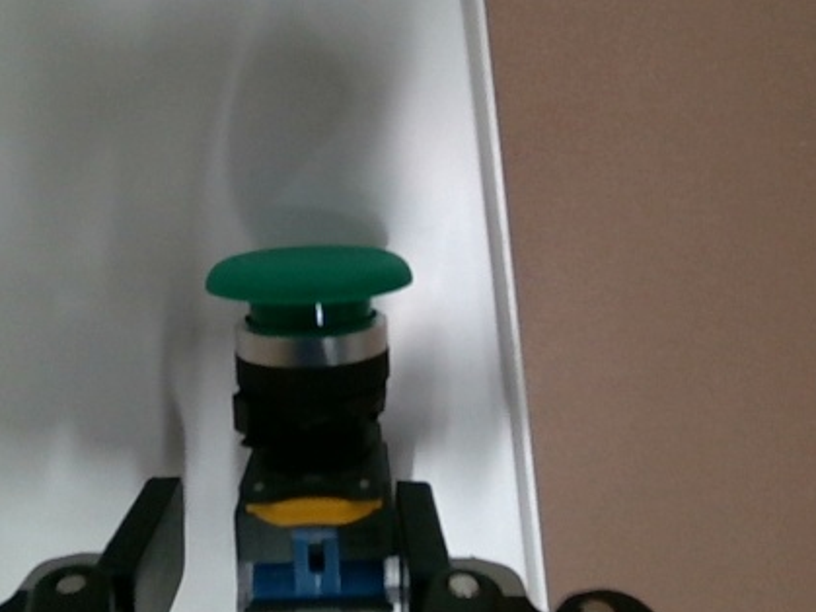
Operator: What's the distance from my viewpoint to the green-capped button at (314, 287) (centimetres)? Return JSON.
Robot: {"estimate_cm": 13.1}
